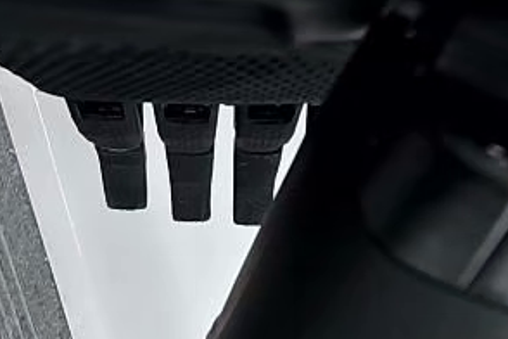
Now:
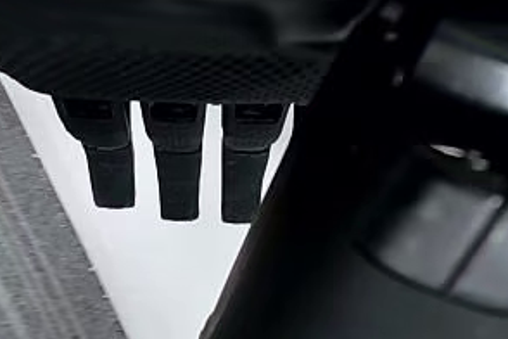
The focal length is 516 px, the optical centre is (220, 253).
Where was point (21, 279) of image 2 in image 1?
out of view
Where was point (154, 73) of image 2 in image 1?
on the gripper
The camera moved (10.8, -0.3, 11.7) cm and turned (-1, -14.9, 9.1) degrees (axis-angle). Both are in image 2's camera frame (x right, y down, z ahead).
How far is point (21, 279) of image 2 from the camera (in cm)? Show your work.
Match in image 1: out of view, so can't triangulate
Depth by eye ~ 58.6 cm
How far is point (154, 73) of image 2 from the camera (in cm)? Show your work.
Match in image 1: it moves with the camera, so can't triangulate
Depth by eye ~ 7.3 cm
